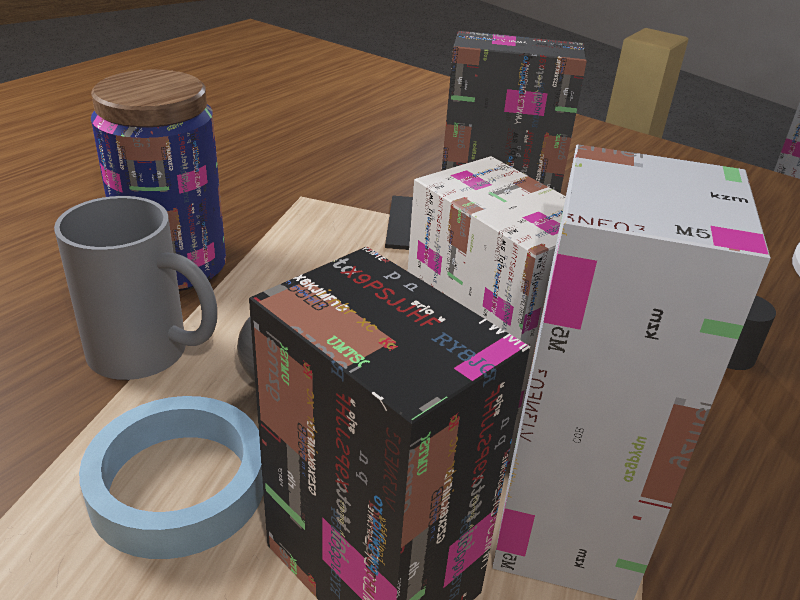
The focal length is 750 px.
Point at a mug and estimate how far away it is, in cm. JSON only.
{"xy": [129, 286], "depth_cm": 46.2}
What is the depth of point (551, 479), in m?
0.351
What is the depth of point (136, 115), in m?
0.502
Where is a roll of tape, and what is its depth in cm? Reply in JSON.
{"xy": [182, 524], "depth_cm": 38.2}
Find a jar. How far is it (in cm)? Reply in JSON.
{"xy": [164, 156], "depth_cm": 51.8}
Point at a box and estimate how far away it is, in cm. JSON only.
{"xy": [626, 362], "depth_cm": 30.4}
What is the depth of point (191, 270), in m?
0.463
